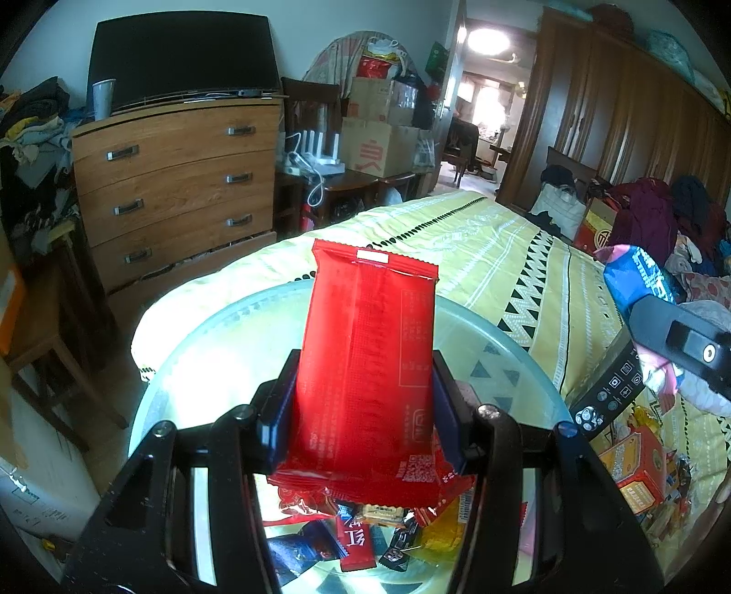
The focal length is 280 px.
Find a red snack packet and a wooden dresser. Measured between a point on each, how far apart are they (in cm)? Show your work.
Red snack packet: pixel (365, 366), depth ≈ 9.4 cm
Wooden dresser: pixel (178, 183), depth ≈ 71.5 cm
Offset across the image ≈ 69.7 cm
Depth offset = 71.5 − 9.4 = 62.1 cm
Straight-line distance = √(offset across the image² + depth offset²) = √(69.7² + 62.1²) = 93.4 cm
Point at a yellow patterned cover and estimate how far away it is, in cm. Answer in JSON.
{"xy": [479, 256], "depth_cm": 66.5}
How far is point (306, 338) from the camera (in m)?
0.098
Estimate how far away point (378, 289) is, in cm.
11.3
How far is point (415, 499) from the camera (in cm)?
7.1
